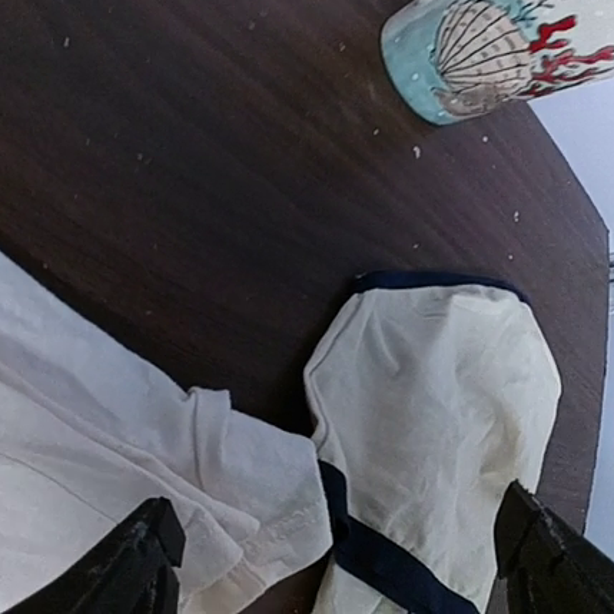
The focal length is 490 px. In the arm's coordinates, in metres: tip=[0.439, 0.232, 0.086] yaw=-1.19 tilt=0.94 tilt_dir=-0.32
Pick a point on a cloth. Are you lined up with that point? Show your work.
Cloth: at (22, 431)
Where the gripper would land, going straight down: (227, 489)
Error right in the picture: about -0.058 m
Error up in the picture: about 0.016 m
Picture right, in the arm's axes = (cos(yaw), sin(yaw)) = (cos(-1.19), sin(-1.19)) = (0.372, -0.928)
Picture up, in the arm's axes = (-sin(yaw), cos(yaw)) = (0.928, 0.372)
Move = error right * picture right + error up * picture up = -0.058 * (0.372, -0.928) + 0.016 * (0.928, 0.372) = (-0.007, 0.060) m
Target = tip + move = (0.439, 0.232) + (-0.007, 0.060) = (0.432, 0.292) m
Distance to move = sqrt((-0.007)^2 + 0.060^2) = 0.060 m
Lined up (within 0.02 m)? 0.060 >= 0.02, so no
